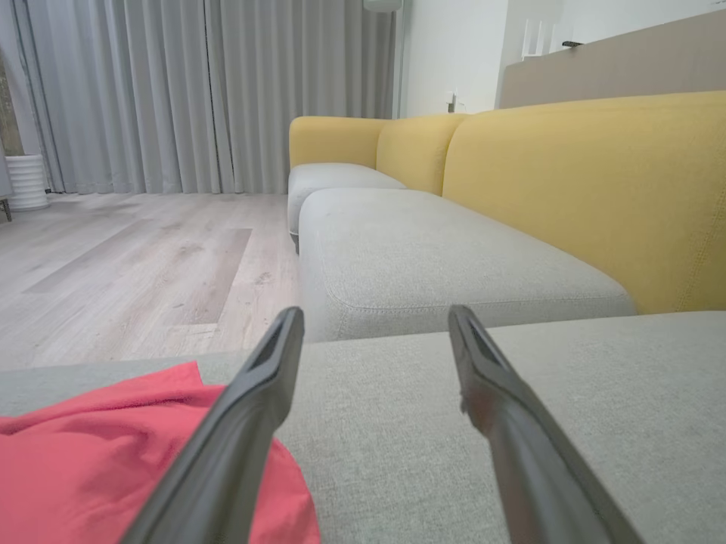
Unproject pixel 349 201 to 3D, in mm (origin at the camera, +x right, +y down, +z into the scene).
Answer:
(-39, -212, 1125)

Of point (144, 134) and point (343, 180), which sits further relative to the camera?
point (144, 134)

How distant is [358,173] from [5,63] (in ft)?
9.207

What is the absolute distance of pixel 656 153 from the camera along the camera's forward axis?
64.0cm

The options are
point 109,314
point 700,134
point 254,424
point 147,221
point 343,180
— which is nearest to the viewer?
point 254,424

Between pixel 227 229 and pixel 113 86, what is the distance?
6.263ft

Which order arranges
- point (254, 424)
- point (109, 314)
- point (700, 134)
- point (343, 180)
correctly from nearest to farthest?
point (254, 424) < point (700, 134) < point (109, 314) < point (343, 180)

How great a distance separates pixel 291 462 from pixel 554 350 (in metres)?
0.278

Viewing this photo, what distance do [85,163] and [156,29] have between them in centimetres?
124.0

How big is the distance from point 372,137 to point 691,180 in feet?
7.448

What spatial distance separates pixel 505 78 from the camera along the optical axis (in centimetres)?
166.6

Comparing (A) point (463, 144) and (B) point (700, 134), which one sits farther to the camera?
(A) point (463, 144)

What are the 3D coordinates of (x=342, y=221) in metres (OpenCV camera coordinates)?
(-0.048, -0.121, 0.899)

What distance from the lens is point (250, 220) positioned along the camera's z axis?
243.0 centimetres

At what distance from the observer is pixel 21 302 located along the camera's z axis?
1223 mm

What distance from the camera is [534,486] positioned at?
6.2cm

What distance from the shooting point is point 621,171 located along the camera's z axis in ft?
2.335

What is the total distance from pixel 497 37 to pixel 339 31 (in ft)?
6.504

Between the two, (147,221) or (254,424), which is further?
(147,221)

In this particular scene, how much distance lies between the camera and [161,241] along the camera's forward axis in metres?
1.932

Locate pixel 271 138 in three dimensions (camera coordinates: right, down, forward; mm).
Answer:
(-814, -1195, 3374)

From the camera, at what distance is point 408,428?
0.787 feet

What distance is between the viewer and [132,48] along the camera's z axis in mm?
2956
